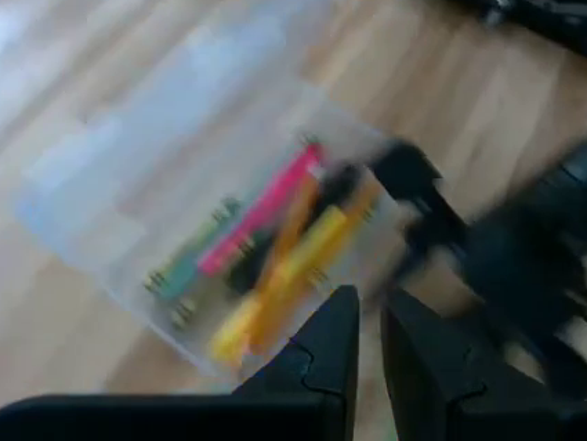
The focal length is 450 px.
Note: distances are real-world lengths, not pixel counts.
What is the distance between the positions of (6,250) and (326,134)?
25.2 cm

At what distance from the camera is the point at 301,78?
1.324 ft

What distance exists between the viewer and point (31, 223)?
33.6 cm

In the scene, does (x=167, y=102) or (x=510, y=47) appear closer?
(x=167, y=102)

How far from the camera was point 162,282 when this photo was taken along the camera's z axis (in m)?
0.322

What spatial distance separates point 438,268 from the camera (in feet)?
1.089

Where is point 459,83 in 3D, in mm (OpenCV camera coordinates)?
(156, -128, 410)

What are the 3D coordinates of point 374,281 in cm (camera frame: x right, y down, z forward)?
(6.1, 4.5, 32.7)

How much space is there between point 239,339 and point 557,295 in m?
0.193

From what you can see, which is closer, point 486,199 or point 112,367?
point 112,367

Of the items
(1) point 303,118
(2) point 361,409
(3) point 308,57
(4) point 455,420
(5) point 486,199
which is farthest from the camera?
(3) point 308,57

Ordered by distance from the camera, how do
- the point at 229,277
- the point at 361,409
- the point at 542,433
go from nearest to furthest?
the point at 542,433 < the point at 361,409 < the point at 229,277

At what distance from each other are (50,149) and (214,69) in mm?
147

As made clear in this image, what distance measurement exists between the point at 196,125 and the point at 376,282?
194 mm

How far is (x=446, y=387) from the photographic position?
0.061 m

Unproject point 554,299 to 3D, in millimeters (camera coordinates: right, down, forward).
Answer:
(117, 35, 190)

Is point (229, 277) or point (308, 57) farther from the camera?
point (308, 57)

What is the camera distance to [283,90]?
39.7 cm

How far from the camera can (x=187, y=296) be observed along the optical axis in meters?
0.318

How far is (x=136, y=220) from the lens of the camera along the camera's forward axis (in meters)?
0.341

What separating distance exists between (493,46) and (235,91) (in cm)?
26.0

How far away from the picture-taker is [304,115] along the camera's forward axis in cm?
38.7

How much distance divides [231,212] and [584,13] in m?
0.389
